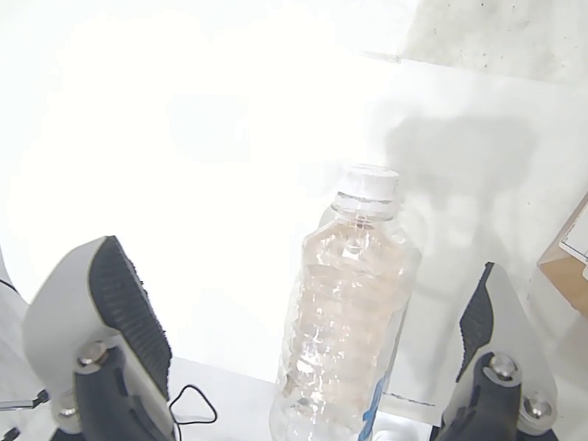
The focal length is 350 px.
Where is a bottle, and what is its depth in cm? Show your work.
Position in the image: (359, 262)
Edge pixels: (289, 304), (396, 333)
Span in pixels = sqrt((396 - 289)^2 + (333 - 304)^2) = 111 px
Actual span: about 6.0 cm
Distance = focal length * actual span / span in pixels = 350 * 6.0 / 111 = 18.9 cm
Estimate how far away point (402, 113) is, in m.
0.187
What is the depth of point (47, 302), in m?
0.087
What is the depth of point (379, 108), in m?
0.189
